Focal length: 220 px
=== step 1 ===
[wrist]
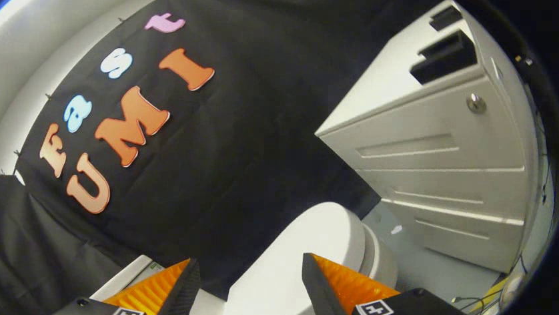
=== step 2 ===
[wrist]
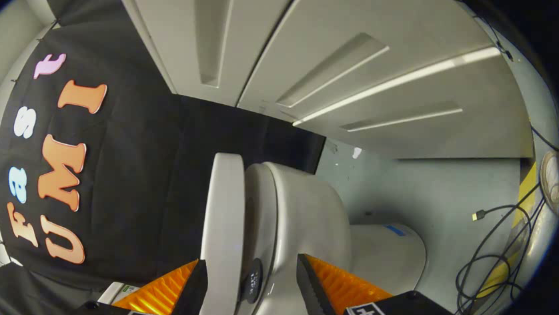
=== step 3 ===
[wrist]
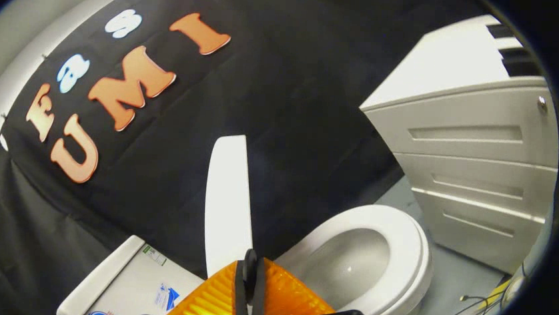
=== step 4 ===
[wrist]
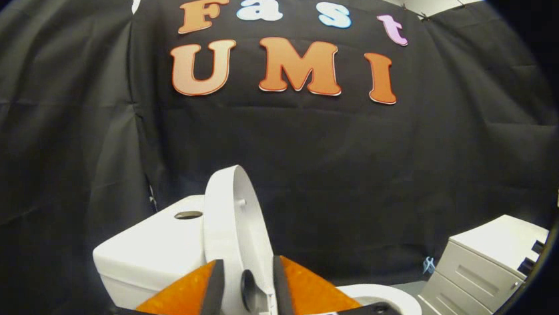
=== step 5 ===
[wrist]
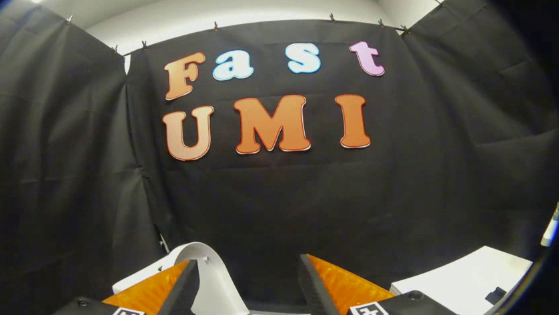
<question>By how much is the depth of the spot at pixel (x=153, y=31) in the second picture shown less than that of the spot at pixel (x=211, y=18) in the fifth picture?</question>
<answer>1147 millimetres</answer>
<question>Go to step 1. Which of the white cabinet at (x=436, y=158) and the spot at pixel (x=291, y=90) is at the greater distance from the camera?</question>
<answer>the spot at pixel (x=291, y=90)</answer>
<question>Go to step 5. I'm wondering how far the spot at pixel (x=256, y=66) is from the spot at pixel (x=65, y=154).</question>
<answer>1164 millimetres</answer>
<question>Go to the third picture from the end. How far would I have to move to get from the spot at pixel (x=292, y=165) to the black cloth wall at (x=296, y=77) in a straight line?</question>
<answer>437 millimetres</answer>
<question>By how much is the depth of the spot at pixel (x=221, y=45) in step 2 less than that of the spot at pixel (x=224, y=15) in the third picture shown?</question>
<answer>576 millimetres</answer>
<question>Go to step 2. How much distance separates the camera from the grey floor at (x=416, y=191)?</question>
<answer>455 millimetres</answer>
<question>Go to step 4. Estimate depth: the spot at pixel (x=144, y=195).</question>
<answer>929 millimetres</answer>
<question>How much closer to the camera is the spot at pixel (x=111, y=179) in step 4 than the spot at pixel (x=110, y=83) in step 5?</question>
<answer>232 millimetres</answer>
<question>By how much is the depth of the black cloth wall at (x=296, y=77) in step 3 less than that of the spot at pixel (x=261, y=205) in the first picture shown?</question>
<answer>181 millimetres</answer>
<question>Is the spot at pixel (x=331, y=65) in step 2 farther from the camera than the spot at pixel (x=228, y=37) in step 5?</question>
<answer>no</answer>
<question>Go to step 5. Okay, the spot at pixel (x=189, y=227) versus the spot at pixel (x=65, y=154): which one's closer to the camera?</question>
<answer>the spot at pixel (x=65, y=154)</answer>
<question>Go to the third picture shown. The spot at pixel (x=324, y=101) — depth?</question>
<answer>940 millimetres</answer>
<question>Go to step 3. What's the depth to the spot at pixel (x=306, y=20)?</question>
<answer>849 millimetres</answer>
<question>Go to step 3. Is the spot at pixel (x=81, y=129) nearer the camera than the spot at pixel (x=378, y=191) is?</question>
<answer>yes</answer>
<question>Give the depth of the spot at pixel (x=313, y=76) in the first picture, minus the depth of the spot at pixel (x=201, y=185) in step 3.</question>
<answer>221 millimetres</answer>
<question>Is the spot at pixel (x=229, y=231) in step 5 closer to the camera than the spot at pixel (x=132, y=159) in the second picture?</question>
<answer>no</answer>
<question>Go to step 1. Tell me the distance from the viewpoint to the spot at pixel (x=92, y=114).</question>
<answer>876 millimetres</answer>
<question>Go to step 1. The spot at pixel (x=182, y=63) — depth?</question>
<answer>988 millimetres</answer>
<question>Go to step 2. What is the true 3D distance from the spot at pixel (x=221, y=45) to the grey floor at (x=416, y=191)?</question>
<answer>523 millimetres</answer>
